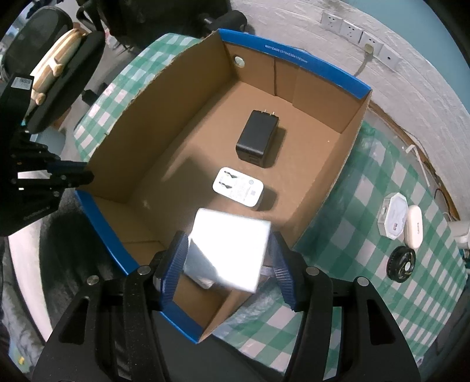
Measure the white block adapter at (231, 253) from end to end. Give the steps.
Physical size ≈ 4.4 cm
Edges: (188, 245), (264, 260)
Apparent size = √((264 − 188)² + (260 − 245)²) = 77 px
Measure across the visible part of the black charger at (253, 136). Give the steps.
Physical size ≈ 4.0 cm
Edges: (241, 132), (271, 142)
Apparent size = √((271 − 241)² + (142 − 132)²) = 32 px
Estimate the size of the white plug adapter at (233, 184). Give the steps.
Physical size ≈ 5.2 cm
Edges: (215, 177), (261, 196)
Apparent size = √((261 − 215)² + (196 − 177)²) = 50 px
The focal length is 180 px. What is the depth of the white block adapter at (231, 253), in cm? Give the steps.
Distance = focal length × physical size / apparent size = 180 × 4.4 / 77 = 10.3 cm
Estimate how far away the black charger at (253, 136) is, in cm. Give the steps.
Distance = focal length × physical size / apparent size = 180 × 4.0 / 32 = 22.5 cm
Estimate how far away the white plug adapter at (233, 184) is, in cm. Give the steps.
Distance = focal length × physical size / apparent size = 180 × 5.2 / 50 = 18.7 cm
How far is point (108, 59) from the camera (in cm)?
103.5
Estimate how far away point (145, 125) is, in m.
0.22
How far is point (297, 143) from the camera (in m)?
0.24
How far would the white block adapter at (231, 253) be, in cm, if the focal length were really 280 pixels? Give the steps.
Distance = focal length × physical size / apparent size = 280 × 4.4 / 77 = 16.0 cm
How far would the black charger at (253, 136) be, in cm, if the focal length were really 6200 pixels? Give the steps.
Distance = focal length × physical size / apparent size = 6200 × 4.0 / 32 = 775.0 cm
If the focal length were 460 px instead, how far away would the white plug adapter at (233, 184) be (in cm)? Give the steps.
Distance = focal length × physical size / apparent size = 460 × 5.2 / 50 = 47.8 cm
